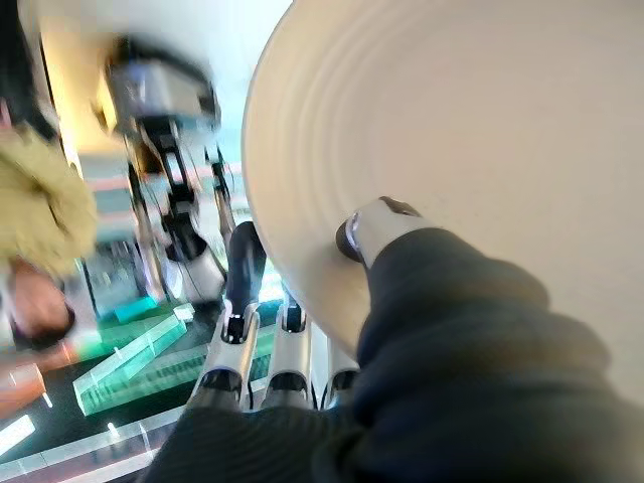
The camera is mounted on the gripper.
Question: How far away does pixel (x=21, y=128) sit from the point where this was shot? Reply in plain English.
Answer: The z-distance from the camera to pixel (x=21, y=128) is 38.7 inches.

